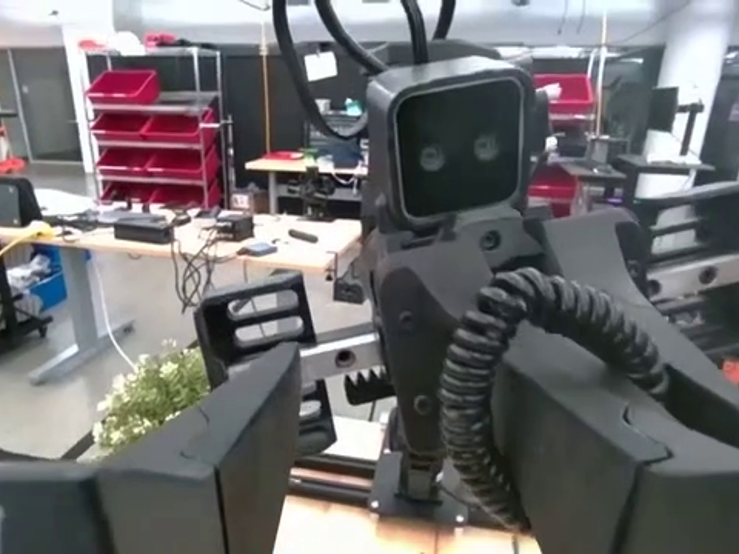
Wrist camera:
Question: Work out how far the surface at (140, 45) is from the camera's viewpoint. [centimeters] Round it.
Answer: Approximately 458 centimeters

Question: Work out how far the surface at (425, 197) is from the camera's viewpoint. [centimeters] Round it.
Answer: Approximately 17 centimeters

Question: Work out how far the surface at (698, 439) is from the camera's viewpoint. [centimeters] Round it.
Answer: Approximately 6 centimeters

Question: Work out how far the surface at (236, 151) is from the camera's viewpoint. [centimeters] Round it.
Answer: Approximately 493 centimeters

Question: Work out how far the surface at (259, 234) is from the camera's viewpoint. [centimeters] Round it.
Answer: Approximately 219 centimeters

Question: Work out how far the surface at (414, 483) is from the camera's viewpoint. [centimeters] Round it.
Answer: Approximately 64 centimeters

